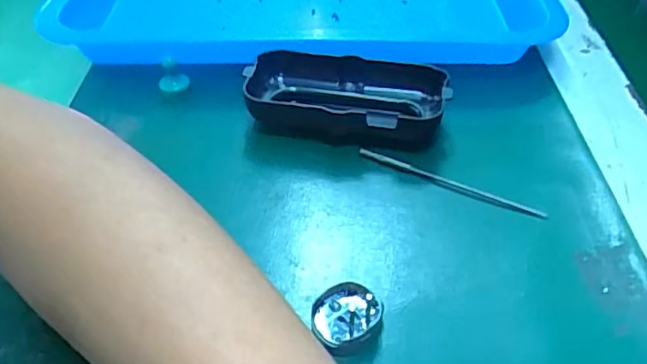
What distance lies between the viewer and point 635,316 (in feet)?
0.750

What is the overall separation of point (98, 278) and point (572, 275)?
19.1 centimetres

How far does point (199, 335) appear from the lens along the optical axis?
163 mm

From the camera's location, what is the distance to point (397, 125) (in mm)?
301

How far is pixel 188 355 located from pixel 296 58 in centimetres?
22.1

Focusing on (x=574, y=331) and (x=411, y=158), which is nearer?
(x=574, y=331)

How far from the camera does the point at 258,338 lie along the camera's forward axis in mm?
169

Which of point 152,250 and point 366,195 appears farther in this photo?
point 366,195

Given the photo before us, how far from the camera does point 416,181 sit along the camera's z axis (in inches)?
11.62

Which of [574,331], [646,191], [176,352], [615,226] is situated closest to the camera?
[176,352]

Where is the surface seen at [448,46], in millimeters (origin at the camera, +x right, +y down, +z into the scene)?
(75, -81, 343)

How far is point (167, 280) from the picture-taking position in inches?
6.84

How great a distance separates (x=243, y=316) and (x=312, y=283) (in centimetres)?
8.2

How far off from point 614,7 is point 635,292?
311 mm

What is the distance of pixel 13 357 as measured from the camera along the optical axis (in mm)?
222

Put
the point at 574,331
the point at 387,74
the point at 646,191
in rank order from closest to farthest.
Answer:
1. the point at 574,331
2. the point at 646,191
3. the point at 387,74

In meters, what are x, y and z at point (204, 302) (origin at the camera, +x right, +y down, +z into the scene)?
(-0.035, 0.036, 0.170)

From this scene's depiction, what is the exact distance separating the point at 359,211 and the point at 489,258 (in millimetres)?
65

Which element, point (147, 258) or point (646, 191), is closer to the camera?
point (147, 258)

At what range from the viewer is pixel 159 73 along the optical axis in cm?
34.8

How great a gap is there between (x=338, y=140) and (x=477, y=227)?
0.091 meters

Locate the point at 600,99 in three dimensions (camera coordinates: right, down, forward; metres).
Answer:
(0.166, -0.050, 0.343)

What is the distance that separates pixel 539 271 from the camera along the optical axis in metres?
0.250
